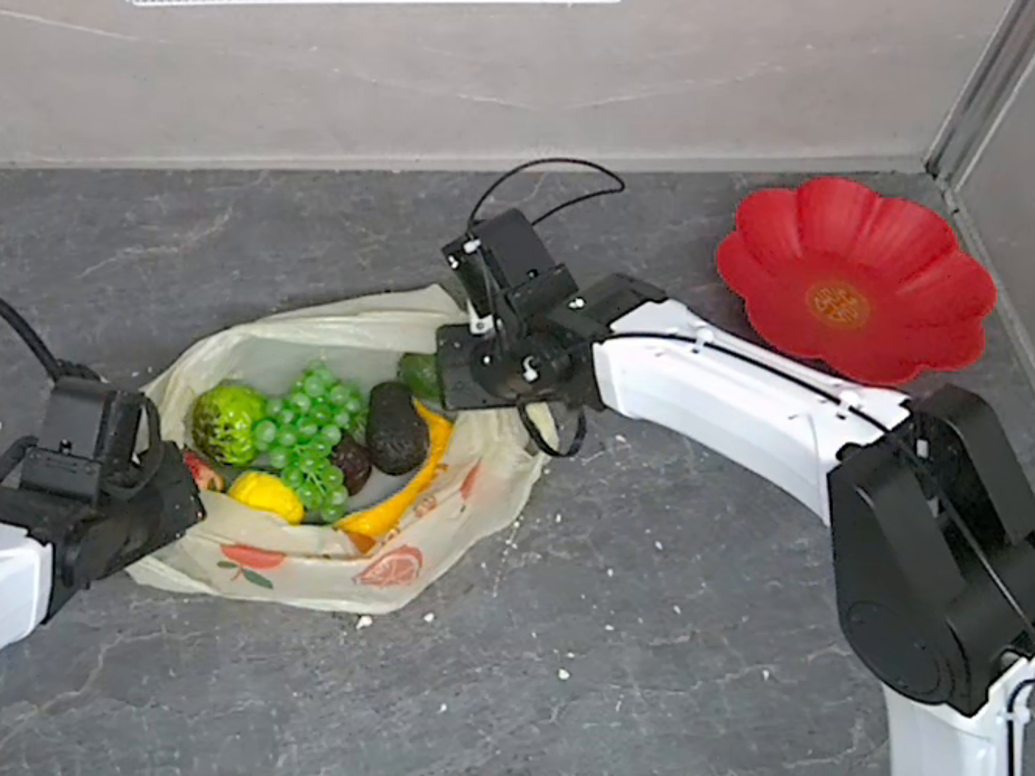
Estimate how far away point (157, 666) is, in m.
0.89
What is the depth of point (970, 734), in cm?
55.1
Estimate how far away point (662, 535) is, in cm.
95.8
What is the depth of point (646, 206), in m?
1.21
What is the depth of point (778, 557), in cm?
95.1
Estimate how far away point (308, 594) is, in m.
0.88
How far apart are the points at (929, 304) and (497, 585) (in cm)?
53.2
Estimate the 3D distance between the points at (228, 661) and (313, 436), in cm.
18.8
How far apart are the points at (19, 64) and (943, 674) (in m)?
0.97
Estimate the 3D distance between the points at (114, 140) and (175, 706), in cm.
61.4
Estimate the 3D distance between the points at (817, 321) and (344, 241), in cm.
47.4
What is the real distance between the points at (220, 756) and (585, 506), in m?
0.36
